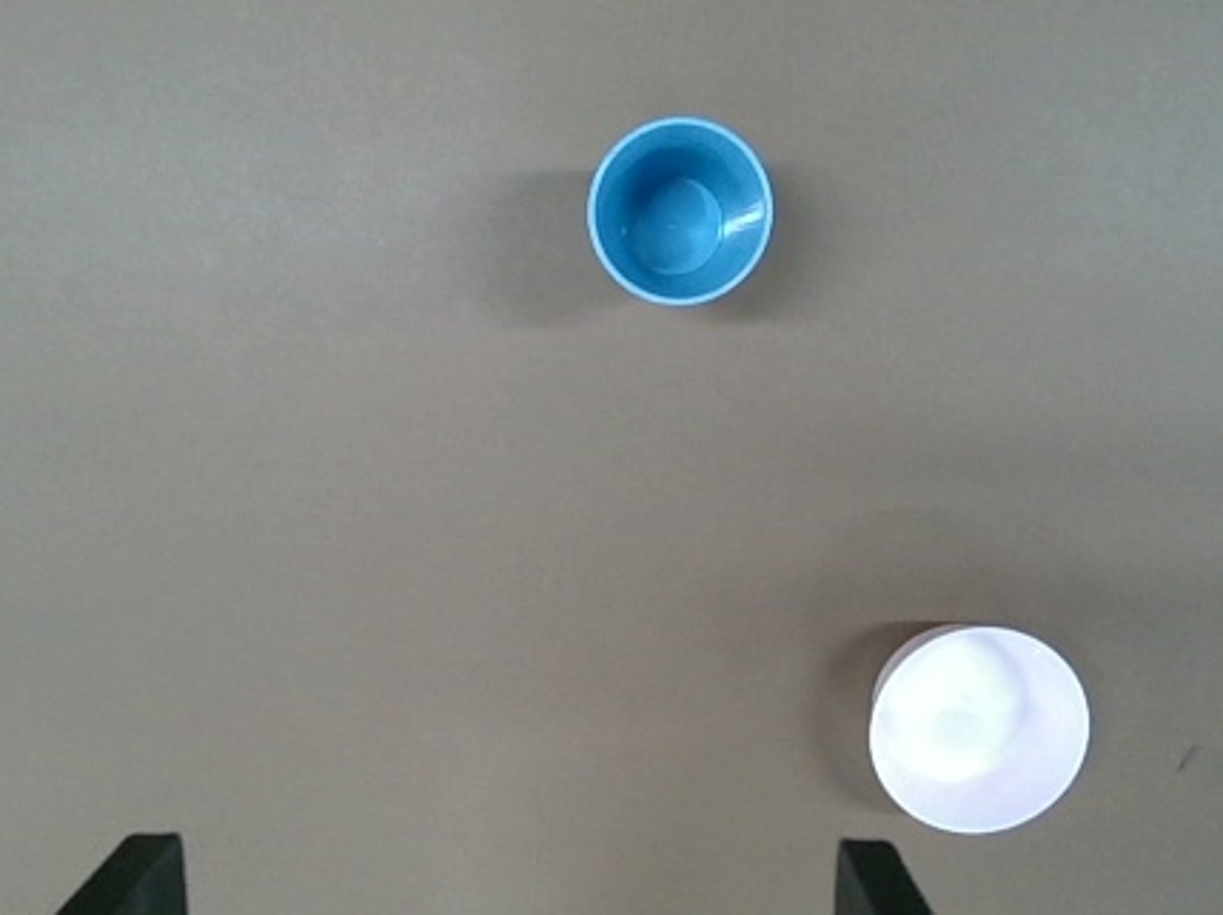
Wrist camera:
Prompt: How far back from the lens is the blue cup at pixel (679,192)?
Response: That's 57.4 cm.

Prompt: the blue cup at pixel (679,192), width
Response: Probably around 8.9 cm.

